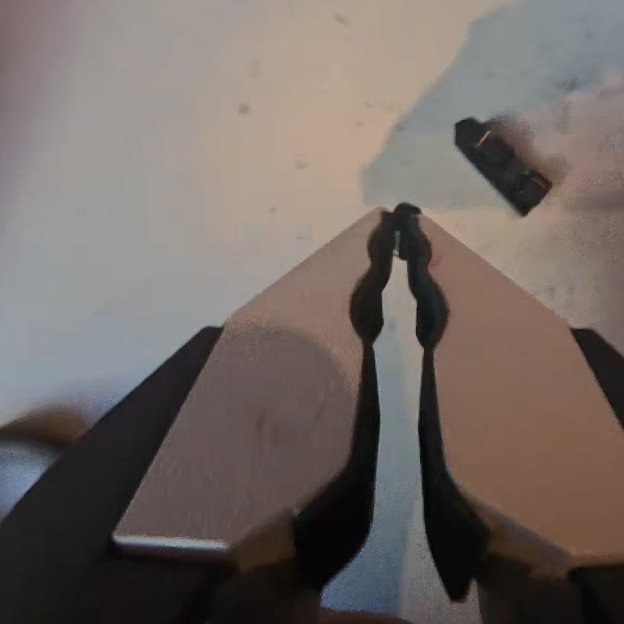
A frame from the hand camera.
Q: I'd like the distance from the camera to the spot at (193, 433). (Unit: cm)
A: 8.2 cm
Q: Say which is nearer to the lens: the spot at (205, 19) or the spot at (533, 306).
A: The spot at (533, 306)
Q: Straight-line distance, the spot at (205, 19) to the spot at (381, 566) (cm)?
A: 18.6 cm
